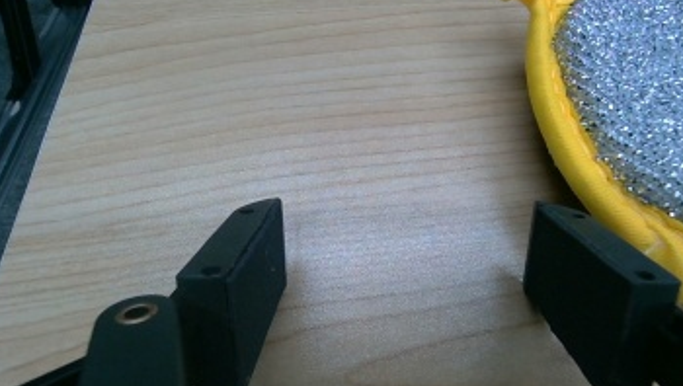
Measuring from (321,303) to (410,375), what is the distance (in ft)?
0.092

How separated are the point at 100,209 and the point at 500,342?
114mm

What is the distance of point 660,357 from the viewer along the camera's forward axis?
0.061 metres

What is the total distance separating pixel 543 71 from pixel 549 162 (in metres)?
0.027

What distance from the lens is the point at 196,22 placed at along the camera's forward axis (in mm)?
166

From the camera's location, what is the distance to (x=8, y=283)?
113mm

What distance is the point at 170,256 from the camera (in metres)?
0.116

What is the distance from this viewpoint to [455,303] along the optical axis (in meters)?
0.105

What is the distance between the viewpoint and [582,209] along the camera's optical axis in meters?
0.117

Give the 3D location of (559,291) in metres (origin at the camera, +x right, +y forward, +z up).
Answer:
(0.042, 0.079, -0.019)

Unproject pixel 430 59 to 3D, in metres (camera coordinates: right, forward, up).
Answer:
(0.032, 0.150, 0.047)

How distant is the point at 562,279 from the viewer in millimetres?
77

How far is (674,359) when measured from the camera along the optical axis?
0.192ft

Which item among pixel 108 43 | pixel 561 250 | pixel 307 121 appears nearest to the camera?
pixel 561 250

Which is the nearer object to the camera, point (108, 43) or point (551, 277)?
point (551, 277)

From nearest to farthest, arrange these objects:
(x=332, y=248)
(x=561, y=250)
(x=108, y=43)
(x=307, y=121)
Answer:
(x=561, y=250), (x=332, y=248), (x=307, y=121), (x=108, y=43)

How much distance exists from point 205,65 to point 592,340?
142 millimetres

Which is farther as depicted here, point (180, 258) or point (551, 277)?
point (180, 258)

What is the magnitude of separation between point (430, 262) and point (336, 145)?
47 millimetres

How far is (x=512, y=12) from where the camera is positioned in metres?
0.162

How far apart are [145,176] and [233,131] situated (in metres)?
0.029

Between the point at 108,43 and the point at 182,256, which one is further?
the point at 108,43

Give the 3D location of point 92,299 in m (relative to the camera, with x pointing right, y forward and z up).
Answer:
(-0.063, 0.111, -0.027)
